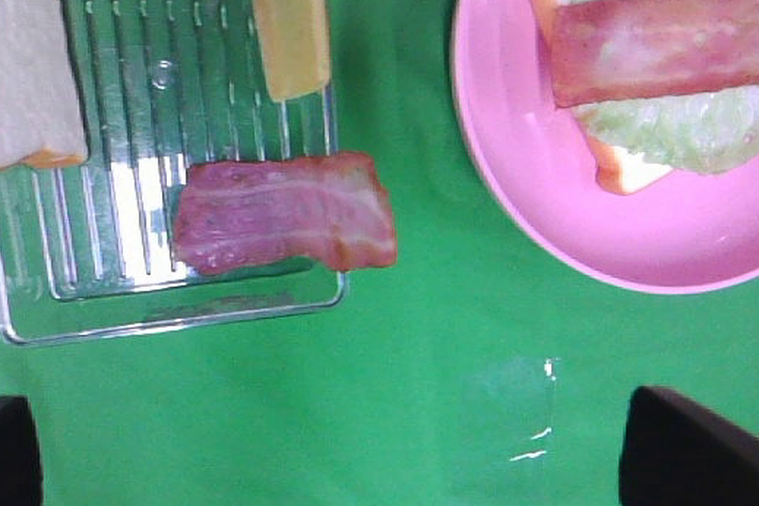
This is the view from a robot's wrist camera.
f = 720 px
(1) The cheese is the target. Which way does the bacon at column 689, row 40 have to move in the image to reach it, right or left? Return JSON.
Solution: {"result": "left"}
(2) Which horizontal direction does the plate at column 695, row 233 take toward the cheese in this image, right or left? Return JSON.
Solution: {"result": "left"}
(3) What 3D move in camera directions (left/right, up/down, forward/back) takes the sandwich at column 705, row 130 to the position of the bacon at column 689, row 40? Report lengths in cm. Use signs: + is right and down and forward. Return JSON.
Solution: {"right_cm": -1.2, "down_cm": -3.6, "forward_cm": -1.1}
